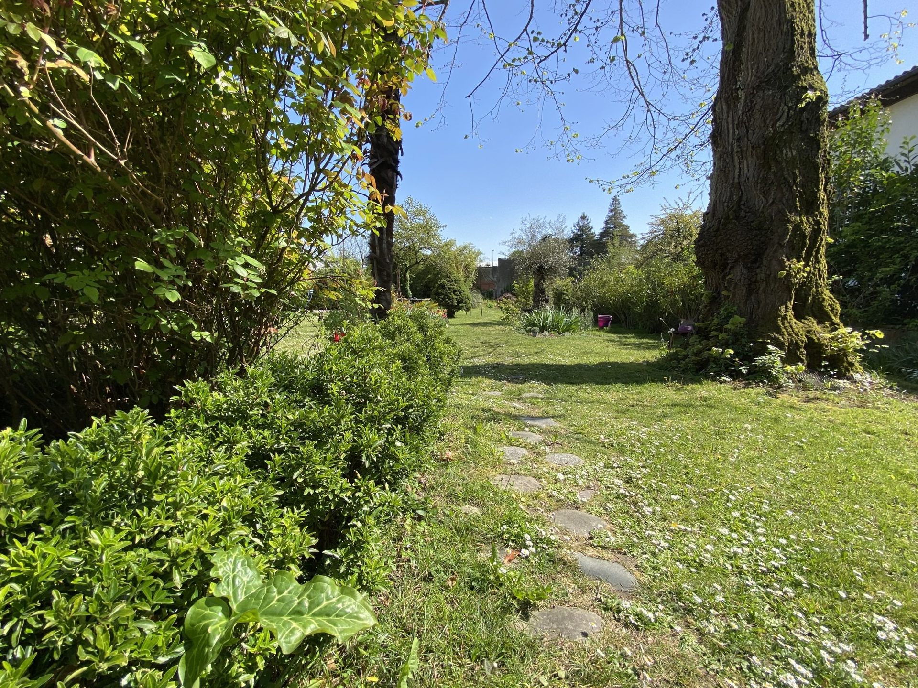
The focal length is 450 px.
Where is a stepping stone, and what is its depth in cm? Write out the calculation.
Position in the image: (563, 623)
Edges: (527, 623), (601, 624)
Apparent span = √((601 − 527)² + (624 − 623)²) = 74 px
Real span ≈ 35.0 cm
Distance from the camera = focal length × real span / apparent span = 450 × 35.0 / 74 = 212.8 cm
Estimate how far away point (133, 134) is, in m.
2.041
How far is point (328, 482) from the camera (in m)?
1.897
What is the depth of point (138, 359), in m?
2.321
